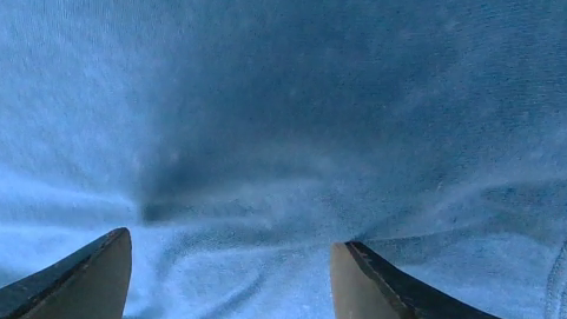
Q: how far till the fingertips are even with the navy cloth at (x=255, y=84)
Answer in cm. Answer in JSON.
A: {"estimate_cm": 0.8}
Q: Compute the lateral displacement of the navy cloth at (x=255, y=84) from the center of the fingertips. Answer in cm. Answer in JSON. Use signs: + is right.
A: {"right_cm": 0.8}
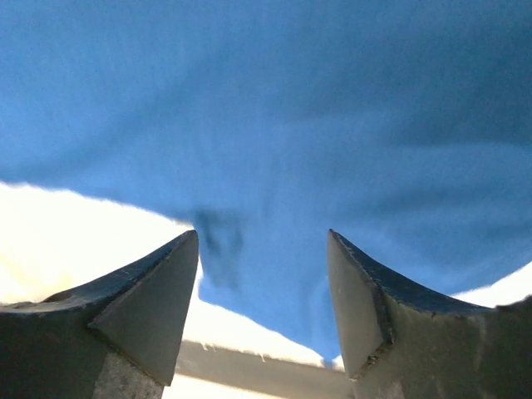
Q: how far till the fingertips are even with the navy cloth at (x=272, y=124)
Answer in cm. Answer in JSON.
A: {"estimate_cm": 7.6}
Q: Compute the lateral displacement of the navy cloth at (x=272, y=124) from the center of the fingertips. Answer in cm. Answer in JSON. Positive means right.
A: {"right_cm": 0.4}
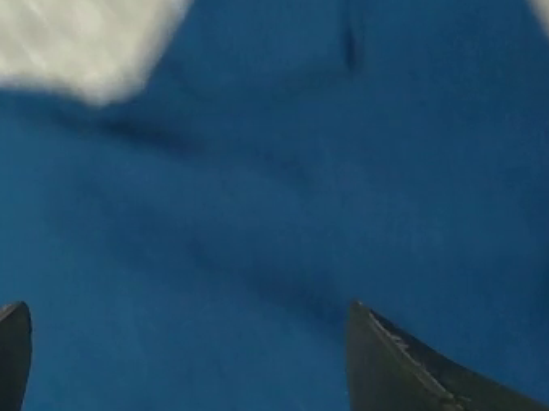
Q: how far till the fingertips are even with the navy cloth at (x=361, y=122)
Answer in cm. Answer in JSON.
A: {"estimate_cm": 13.4}
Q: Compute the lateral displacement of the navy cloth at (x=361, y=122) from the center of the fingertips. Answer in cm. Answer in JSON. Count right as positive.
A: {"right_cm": 7.1}
